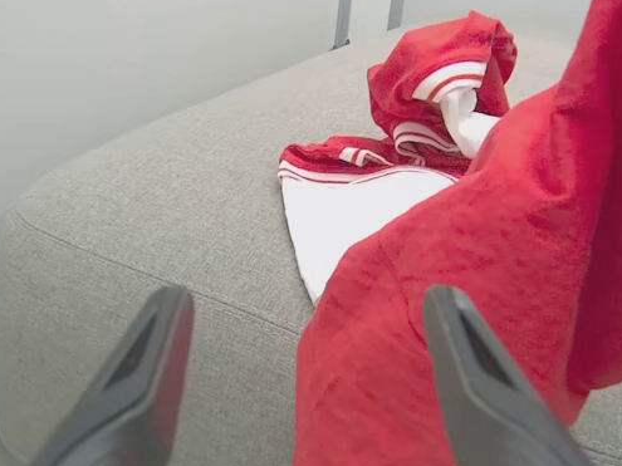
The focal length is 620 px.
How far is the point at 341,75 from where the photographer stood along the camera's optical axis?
2.283 feet

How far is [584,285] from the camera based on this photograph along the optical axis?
168mm

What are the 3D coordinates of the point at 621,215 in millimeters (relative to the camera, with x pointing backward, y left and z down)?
(-156, -81, -5)

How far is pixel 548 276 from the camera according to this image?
164 mm

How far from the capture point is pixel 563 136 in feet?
0.520

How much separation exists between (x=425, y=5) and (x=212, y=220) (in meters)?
1.170

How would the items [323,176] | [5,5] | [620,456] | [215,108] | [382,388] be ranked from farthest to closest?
[5,5], [215,108], [323,176], [620,456], [382,388]

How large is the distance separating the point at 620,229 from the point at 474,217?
39 mm

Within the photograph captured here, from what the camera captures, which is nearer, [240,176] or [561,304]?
[561,304]

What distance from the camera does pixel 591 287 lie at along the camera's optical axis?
0.553 feet

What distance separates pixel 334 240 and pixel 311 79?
366 millimetres

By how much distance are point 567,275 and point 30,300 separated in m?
0.375

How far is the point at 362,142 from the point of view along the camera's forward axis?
17.54 inches

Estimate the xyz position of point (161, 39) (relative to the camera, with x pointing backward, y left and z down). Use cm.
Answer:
(-97.2, 23.0, -30.1)

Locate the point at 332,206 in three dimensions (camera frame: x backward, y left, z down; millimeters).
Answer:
(-396, -15, -17)

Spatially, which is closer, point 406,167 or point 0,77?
point 406,167

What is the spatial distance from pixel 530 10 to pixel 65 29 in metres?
0.923

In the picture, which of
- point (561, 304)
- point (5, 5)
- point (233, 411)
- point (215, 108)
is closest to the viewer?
point (561, 304)

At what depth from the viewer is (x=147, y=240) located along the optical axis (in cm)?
40.7

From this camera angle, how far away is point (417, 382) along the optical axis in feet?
0.647

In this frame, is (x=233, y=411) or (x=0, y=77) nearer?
(x=233, y=411)

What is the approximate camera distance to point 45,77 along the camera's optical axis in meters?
0.801

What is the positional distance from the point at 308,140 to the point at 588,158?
374 mm
